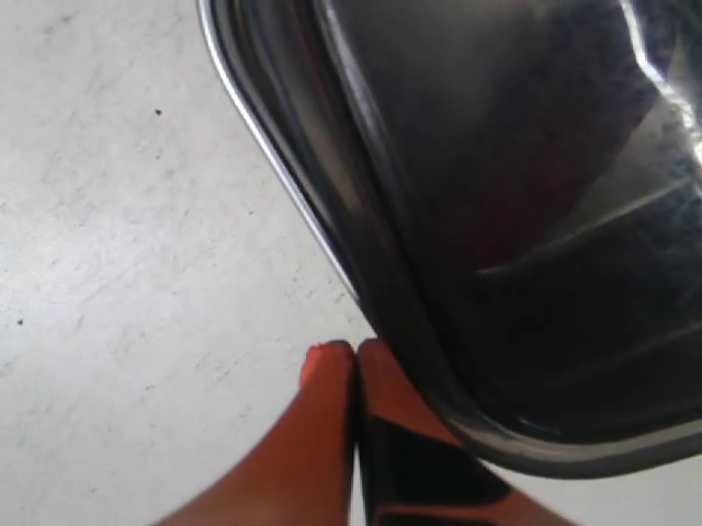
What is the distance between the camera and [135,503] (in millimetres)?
228

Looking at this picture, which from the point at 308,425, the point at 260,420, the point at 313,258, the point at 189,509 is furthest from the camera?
the point at 260,420

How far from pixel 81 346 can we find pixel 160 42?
11.3 cm

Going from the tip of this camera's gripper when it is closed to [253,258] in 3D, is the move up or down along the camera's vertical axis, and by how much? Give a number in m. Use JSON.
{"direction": "up", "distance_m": 0.025}

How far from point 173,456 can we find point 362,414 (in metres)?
0.15

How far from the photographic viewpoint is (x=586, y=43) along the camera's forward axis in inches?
6.07

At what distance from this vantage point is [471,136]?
0.16m

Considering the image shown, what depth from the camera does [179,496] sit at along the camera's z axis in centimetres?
22.7

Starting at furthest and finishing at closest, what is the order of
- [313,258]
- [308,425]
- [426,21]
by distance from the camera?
[313,258]
[426,21]
[308,425]

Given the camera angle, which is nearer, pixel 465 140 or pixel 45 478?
pixel 465 140

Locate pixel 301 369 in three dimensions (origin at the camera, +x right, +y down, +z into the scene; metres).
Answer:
(-0.018, 0.049, 0.201)

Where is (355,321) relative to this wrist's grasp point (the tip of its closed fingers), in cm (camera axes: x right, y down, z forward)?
(0.1, -0.2, 7.6)

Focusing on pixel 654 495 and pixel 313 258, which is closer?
pixel 313 258

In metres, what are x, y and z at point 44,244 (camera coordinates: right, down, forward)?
(-0.103, 0.002, 0.184)

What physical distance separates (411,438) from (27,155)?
0.509 ft

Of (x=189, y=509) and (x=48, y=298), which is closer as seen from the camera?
(x=189, y=509)

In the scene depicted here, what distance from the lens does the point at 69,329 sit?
0.643 feet

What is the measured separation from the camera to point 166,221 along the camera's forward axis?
18.1 centimetres

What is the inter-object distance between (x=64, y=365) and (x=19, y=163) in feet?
0.25

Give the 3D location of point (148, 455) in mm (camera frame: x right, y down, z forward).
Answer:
(-80, 87, 218)

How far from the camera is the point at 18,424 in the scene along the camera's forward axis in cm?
21.2

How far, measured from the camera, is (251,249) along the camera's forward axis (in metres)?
0.18

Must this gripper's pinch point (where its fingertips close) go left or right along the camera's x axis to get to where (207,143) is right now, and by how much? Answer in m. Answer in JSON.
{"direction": "left", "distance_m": 0.046}

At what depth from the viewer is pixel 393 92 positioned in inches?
6.30

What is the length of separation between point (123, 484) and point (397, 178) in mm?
171

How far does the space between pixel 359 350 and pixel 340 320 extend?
3.41 inches

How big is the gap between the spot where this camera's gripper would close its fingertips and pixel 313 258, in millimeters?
72
